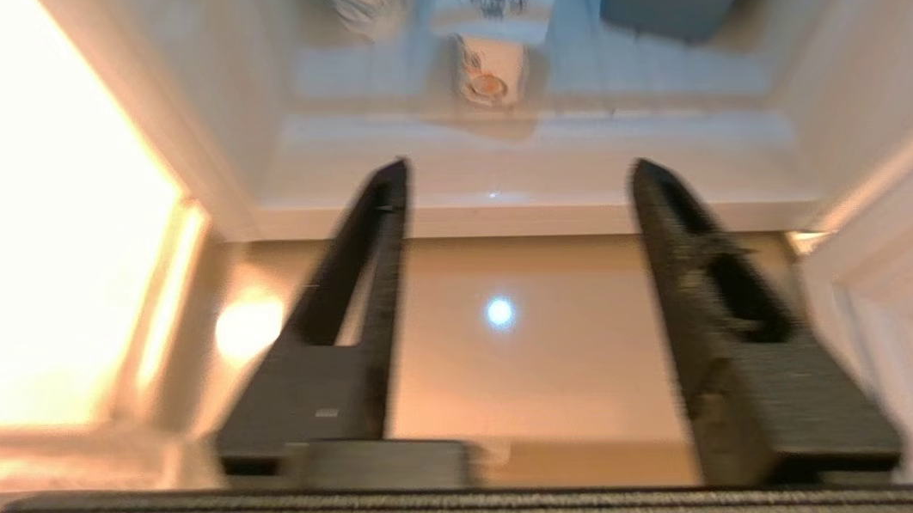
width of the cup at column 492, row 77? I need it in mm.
41 mm.
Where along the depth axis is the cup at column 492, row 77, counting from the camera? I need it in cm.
32.8 cm.
